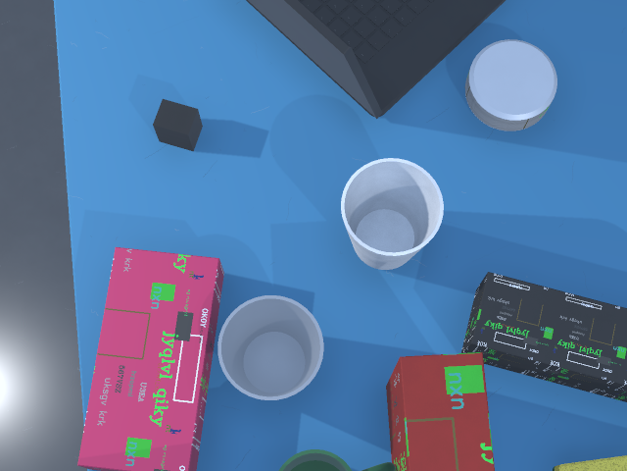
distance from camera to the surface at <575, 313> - 87.2 cm
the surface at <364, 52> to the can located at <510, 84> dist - 14.7 cm
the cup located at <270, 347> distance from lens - 93.0 cm
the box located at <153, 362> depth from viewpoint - 87.7 cm
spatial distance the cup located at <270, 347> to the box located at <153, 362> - 11.3 cm
